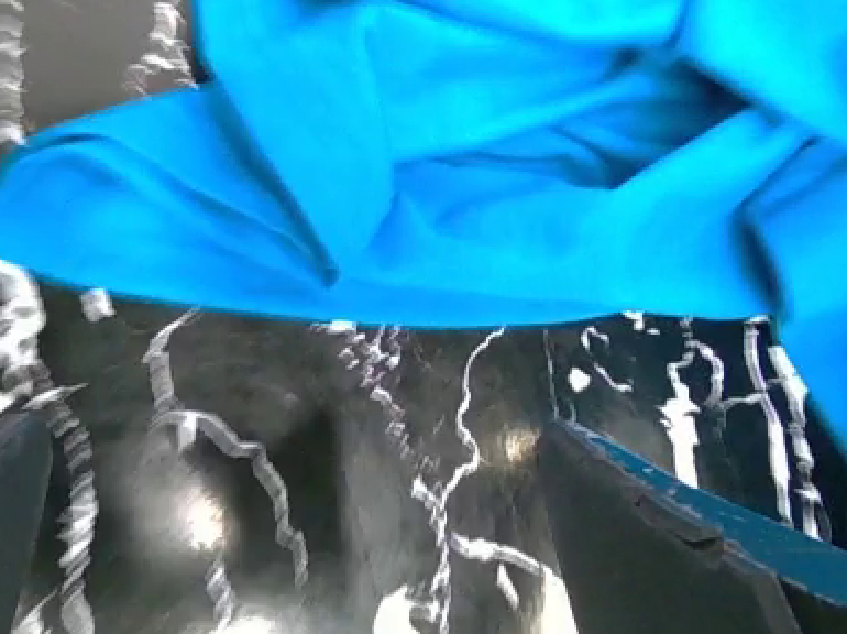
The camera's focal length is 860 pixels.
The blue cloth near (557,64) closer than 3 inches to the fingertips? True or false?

False

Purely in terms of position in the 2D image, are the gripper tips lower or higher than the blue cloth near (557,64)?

Lower

